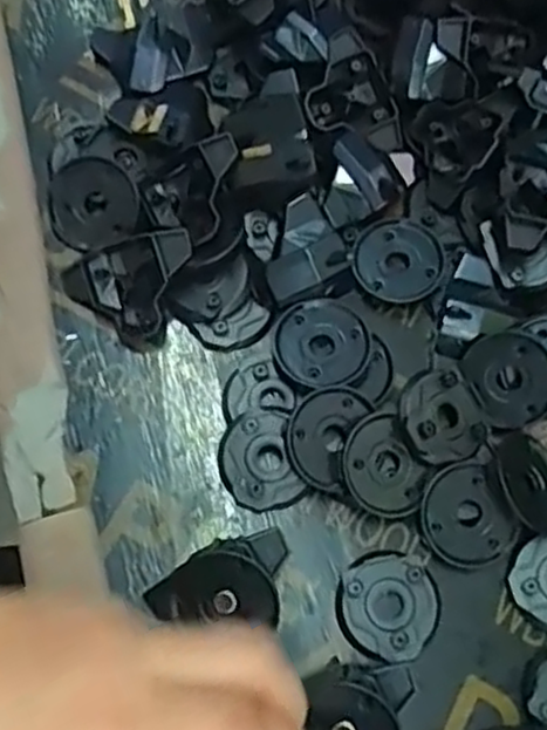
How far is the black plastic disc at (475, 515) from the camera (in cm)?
34.8
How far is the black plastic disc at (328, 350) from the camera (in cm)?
36.8
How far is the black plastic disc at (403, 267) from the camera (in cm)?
39.0
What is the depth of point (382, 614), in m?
0.337
